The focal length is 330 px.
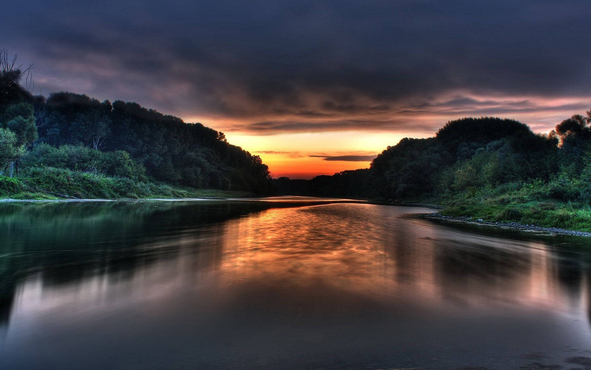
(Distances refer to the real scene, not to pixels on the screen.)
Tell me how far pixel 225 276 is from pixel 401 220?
2128 cm

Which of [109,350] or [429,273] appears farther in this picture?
[429,273]

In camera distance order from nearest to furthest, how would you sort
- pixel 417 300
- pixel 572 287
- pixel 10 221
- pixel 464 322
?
1. pixel 464 322
2. pixel 417 300
3. pixel 572 287
4. pixel 10 221

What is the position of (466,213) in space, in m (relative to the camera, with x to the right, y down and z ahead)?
(15.07, 2.56, 29.19)

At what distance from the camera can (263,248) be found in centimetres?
1166

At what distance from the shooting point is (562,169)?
37.0 metres

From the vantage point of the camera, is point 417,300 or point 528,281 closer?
point 417,300

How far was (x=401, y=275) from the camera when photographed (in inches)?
322

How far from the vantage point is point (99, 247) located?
10.7 metres

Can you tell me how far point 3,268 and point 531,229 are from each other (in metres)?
23.4

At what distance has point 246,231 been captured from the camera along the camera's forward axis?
16.5m

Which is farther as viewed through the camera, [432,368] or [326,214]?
[326,214]

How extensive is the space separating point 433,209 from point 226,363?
50188 millimetres

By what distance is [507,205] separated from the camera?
29.1m

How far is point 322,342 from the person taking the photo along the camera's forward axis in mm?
4156

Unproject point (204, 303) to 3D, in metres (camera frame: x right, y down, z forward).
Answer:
(-1.59, 2.06, 5.68)

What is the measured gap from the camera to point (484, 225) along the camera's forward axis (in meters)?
22.1

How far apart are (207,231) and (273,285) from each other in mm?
10127

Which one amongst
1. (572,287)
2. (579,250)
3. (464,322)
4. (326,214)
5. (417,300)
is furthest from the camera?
(326,214)

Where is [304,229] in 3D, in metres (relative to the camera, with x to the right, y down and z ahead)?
(0.47, 2.42, 17.71)

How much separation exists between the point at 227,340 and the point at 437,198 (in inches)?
3028

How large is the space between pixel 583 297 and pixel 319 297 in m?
5.39

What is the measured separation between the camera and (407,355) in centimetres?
386
